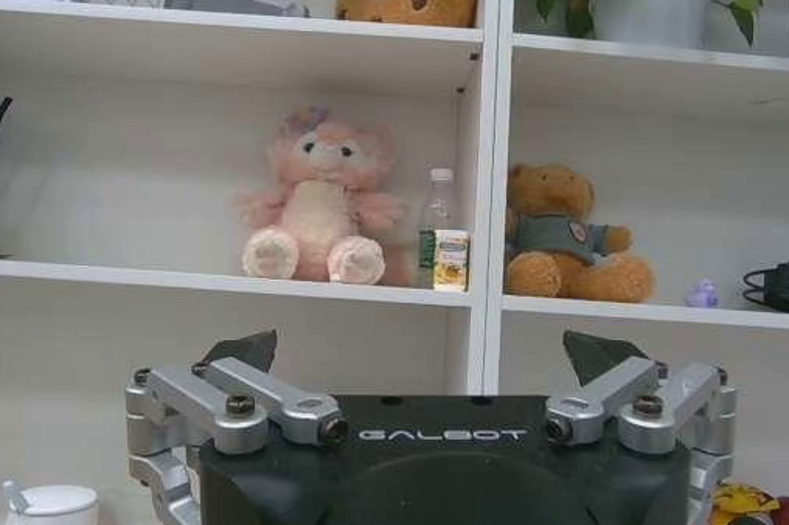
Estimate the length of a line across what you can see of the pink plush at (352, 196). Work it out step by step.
Actual span ≈ 19.7 cm
Endpoints: (265, 191), (400, 200)
Span in the image = √((400 - 265)² + (200 - 191)²) = 135 px
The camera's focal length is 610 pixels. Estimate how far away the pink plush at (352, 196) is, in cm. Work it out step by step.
Depth = focal length × actual span / span in the image = 610 × 19.7 / 135 = 89.0 cm
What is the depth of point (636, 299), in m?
0.805
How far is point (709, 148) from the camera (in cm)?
105.2
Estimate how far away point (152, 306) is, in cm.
96.7
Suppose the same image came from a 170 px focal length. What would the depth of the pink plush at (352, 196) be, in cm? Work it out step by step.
Depth = focal length × actual span / span in the image = 170 × 19.7 / 135 = 24.8 cm
